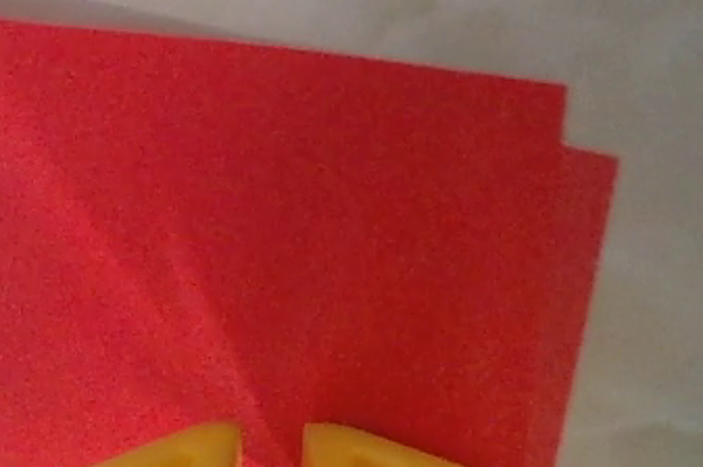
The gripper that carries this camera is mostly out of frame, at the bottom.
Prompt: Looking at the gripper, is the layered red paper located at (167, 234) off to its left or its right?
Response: left

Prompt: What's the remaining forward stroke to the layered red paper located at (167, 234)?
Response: around 0.012 meters

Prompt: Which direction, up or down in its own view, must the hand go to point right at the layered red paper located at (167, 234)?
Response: up

